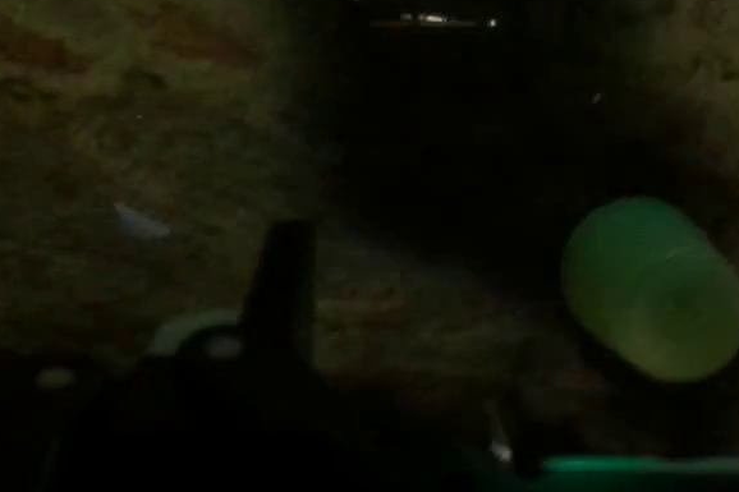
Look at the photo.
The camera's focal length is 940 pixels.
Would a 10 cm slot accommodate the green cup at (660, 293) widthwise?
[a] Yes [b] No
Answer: a
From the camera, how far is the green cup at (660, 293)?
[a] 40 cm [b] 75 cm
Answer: a
